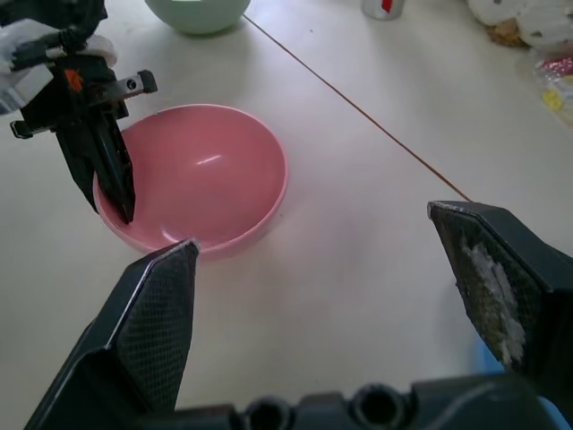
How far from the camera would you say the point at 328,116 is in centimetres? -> 34.9 centimetres.
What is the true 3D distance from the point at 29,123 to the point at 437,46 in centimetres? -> 43.1 centimetres.
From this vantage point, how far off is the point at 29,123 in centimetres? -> 20.4 centimetres.
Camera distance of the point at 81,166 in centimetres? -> 22.5 centimetres.
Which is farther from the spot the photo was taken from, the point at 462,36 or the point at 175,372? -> The point at 462,36.
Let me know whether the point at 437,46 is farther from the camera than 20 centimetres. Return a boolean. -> True
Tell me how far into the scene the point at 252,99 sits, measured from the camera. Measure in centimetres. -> 35.1 centimetres.
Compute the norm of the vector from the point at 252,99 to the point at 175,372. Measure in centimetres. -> 31.2 centimetres.
